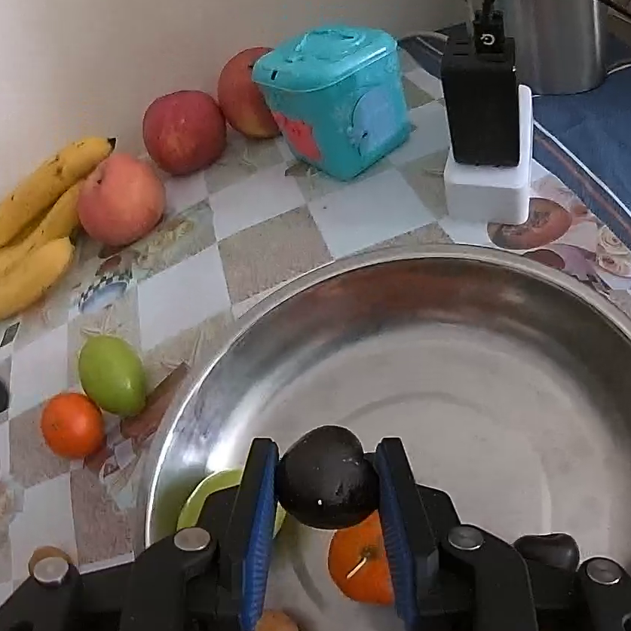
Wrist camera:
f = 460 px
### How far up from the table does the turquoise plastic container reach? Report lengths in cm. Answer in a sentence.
It stands 8.8 cm high.

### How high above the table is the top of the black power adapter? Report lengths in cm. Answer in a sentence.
It reaches 10.8 cm.

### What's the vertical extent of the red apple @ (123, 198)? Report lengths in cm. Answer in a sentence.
It stands 5.9 cm high.

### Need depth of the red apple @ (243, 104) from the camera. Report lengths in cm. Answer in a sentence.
The red apple @ (243, 104) sits about 34.1 cm away.

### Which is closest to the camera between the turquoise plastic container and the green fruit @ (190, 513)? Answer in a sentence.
That's the green fruit.

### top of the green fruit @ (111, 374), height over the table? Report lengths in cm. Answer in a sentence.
It reaches 3.5 cm.

